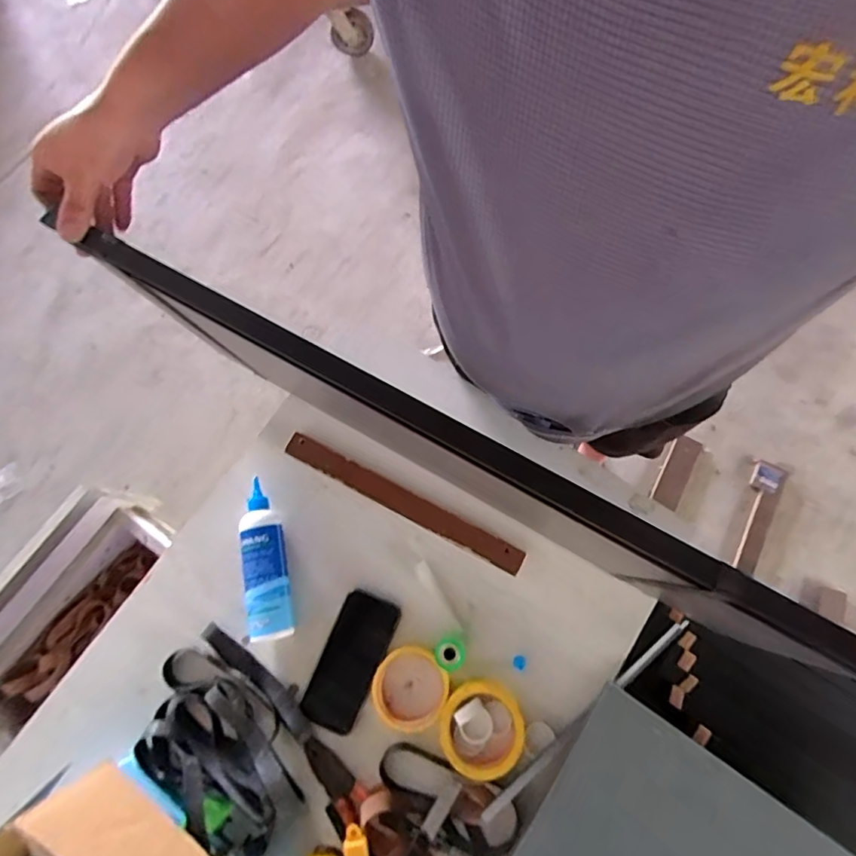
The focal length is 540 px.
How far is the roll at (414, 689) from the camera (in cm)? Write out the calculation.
Edge pixels: (409, 645), (409, 734)
Physical size across the view ≈ 10.9 cm
Size in pixels = 734 - 645 = 89 px
Distance = focal length * physical size / size in pixels = 540 * 10.9 / 89 = 66.1 cm
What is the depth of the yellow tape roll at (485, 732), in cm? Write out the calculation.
Edge pixels: (482, 679), (482, 782)
Physical size across the view ≈ 12.4 cm
Size in pixels = 782 - 679 = 103 px
Distance = focal length * physical size / size in pixels = 540 * 12.4 / 103 = 65.0 cm
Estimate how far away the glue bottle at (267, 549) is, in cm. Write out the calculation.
Edge pixels: (254, 477), (273, 638)
Physical size across the view ≈ 21.3 cm
Size in pixels = sqrt((273 - 254)^2 + (638 - 477)^2) = 162 px
Distance = focal length * physical size / size in pixels = 540 * 21.3 / 162 = 71.0 cm
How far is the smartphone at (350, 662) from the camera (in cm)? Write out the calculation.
Edge pixels: (379, 596), (320, 726)
Physical size across the view ≈ 18.0 cm
Size in pixels = sqrt((379 - 320)^2 + (726 - 596)^2) = 143 px
Distance = focal length * physical size / size in pixels = 540 * 18.0 / 143 = 68.0 cm
